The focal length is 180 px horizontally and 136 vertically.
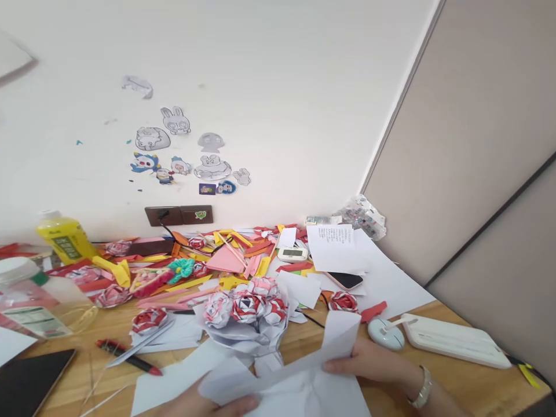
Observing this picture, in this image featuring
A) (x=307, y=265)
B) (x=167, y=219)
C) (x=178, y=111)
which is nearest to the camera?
(x=178, y=111)

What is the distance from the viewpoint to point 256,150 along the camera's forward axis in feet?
2.147

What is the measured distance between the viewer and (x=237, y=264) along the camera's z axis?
1.605ft

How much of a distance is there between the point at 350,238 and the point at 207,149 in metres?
0.533

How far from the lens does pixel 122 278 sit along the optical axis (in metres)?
0.419

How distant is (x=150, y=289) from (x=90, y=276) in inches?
5.83

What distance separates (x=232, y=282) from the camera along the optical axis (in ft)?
1.401

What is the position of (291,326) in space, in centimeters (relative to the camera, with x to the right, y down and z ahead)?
(2.6, 30.6, 36.0)

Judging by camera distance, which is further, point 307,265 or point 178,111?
point 307,265

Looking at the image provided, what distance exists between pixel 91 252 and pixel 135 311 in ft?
0.798

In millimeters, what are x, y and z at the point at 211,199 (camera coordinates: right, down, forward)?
(-200, -36, 559)

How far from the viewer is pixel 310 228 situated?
2.006ft

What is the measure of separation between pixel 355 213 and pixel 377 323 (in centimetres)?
42.1

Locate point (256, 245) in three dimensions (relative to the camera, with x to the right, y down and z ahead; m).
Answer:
(-0.066, 0.152, 0.576)

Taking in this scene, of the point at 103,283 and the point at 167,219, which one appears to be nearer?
the point at 103,283

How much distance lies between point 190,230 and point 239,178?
0.273 m

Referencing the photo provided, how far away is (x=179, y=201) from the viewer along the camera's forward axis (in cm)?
52.8

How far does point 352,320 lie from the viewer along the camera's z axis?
0.244 metres

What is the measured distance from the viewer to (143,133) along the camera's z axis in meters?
0.410

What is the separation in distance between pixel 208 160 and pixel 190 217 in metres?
0.230

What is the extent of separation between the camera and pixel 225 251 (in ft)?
1.763

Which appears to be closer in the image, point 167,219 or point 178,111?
point 178,111

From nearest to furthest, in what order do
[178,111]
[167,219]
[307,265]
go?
[178,111] < [307,265] < [167,219]
